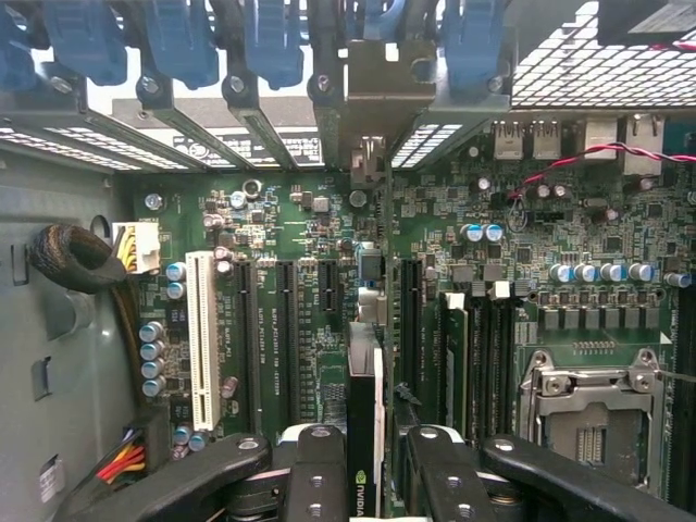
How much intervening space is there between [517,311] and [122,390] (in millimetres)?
200

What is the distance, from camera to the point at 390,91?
97 millimetres

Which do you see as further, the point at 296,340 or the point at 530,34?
the point at 296,340

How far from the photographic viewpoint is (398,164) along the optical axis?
192mm

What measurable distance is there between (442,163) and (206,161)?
0.110 metres

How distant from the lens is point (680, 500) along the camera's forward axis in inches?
8.89

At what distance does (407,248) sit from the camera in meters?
0.214

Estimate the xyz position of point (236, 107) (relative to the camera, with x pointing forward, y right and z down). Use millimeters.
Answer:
(102, -27, -38)

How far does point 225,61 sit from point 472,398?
0.619 ft

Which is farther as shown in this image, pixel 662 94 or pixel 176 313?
pixel 176 313

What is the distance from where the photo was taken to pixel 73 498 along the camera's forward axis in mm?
161

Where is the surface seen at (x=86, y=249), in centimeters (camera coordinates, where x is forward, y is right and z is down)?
(16.4, -10.1, -0.6)

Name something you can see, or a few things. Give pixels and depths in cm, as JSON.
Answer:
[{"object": "blue retaining clips", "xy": [273, 45], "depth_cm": 8.8}, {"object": "green motherboard", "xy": [273, 218], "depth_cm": 21.1}, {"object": "thin dark grey-black gpu card", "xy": [364, 413], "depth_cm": 13.7}]

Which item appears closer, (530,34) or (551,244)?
(530,34)

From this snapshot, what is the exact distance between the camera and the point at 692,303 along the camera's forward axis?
21.7 centimetres

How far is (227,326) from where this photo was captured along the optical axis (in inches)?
8.41

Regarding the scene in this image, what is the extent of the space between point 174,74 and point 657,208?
0.230 m

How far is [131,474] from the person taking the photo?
19.1 centimetres
